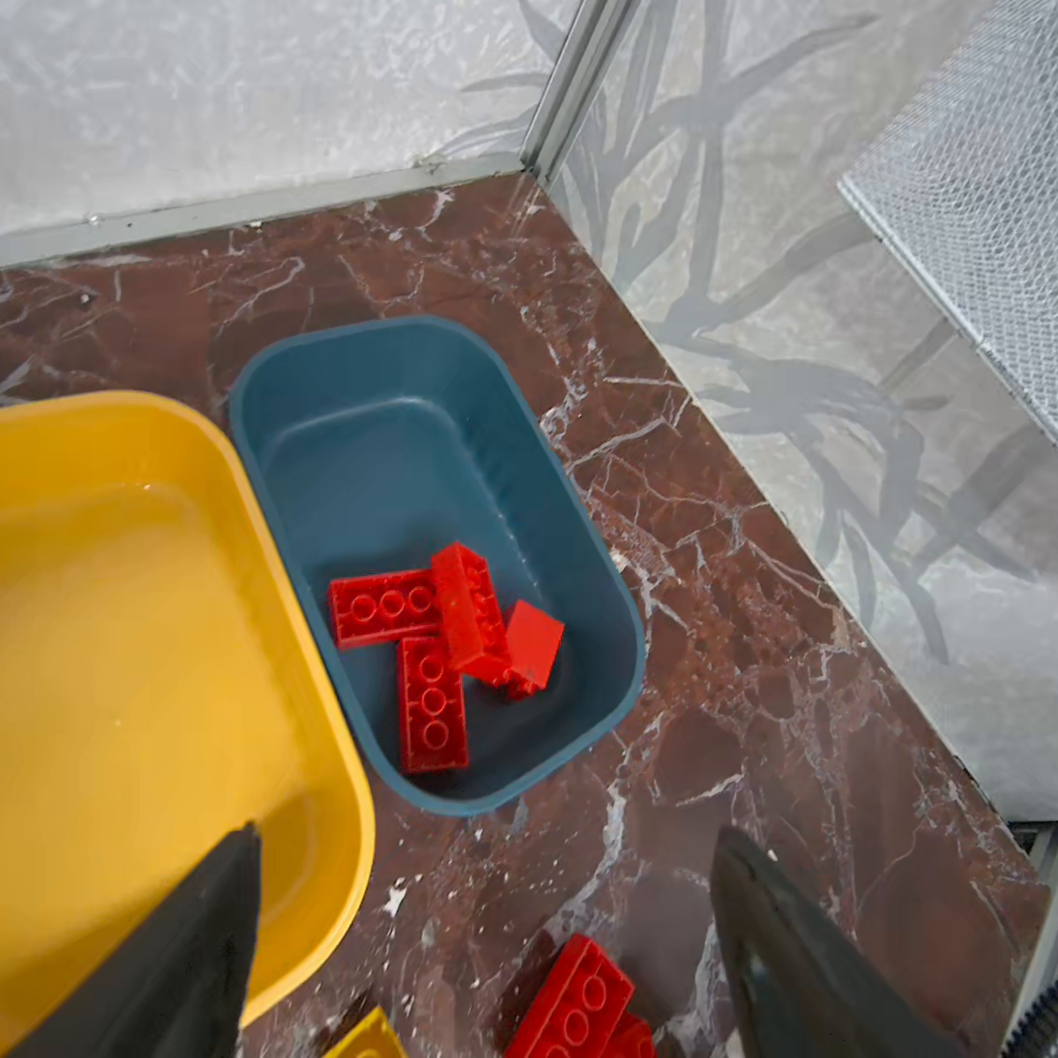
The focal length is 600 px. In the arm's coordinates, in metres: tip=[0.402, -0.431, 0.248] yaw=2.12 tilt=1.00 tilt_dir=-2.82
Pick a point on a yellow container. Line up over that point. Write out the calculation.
Yellow container: pixel (50, 696)
Going straight down, the gripper lands at: (325, 872)
Error right in the picture: about -0.127 m
Error up in the picture: about 0.066 m
Picture right, in the arm's axes = (cos(yaw), sin(yaw)) = (cos(2.12), sin(2.12)) = (-0.522, 0.853)
Picture up, in the arm's axes = (-sin(yaw), cos(yaw)) = (-0.853, -0.522)
Move = error right * picture right + error up * picture up = -0.127 * (-0.522, 0.853) + 0.066 * (-0.853, -0.522) = (0.010, -0.143) m
Goal = tip + move = (0.402, -0.431) + (0.010, -0.143) = (0.412, -0.574) m
Distance to move = sqrt(0.010^2 + (-0.143)^2) = 0.143 m
Already lined up (within 0.02 m)? 0.143 >= 0.02, so no
